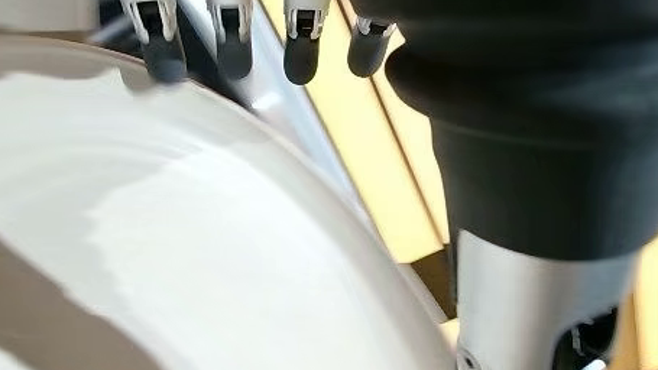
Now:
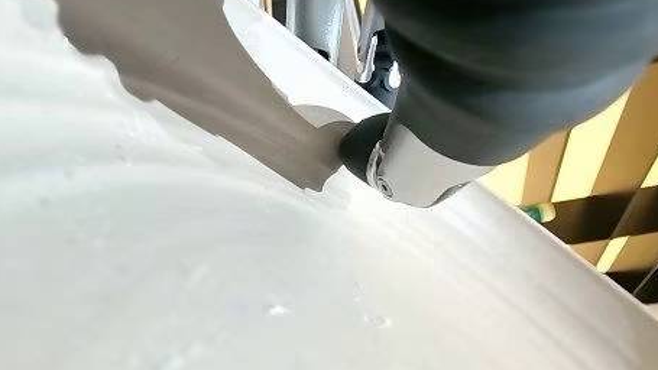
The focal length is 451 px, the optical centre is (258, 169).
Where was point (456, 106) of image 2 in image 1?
on the gripper
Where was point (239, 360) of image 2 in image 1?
out of view
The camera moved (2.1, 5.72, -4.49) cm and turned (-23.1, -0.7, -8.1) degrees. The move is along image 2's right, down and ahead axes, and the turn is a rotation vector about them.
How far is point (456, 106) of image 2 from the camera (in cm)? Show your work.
In image 1: it moves with the camera, so can't triangulate
Depth ≈ 7.6 cm
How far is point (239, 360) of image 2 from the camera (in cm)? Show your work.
In image 1: out of view, so can't triangulate
Depth ≈ 10.3 cm
